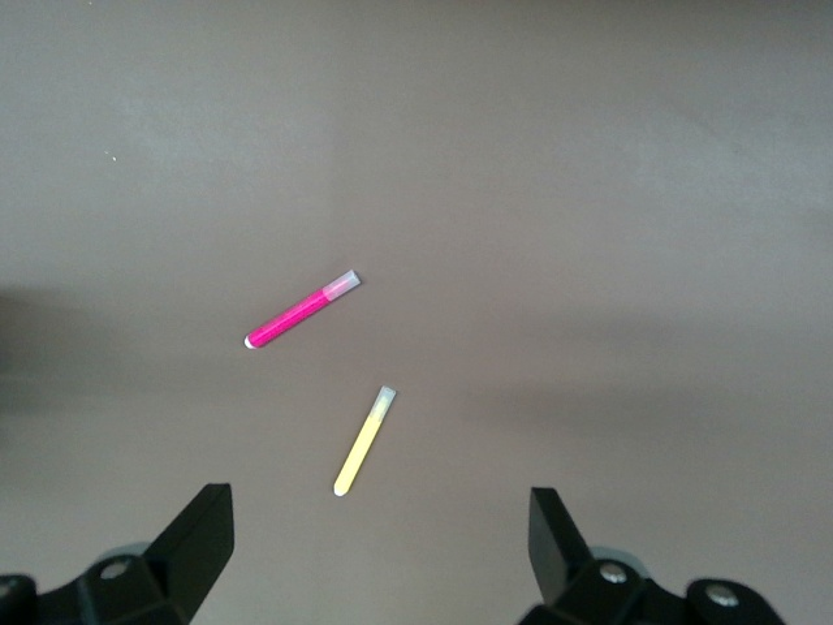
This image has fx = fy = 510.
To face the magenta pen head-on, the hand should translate 0.089 m left and 0.034 m up.
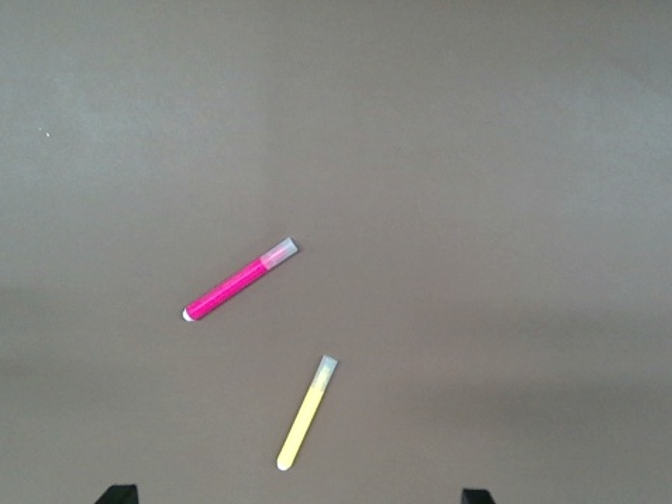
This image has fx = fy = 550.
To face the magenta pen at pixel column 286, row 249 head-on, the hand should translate 0.040 m left and 0.067 m up.
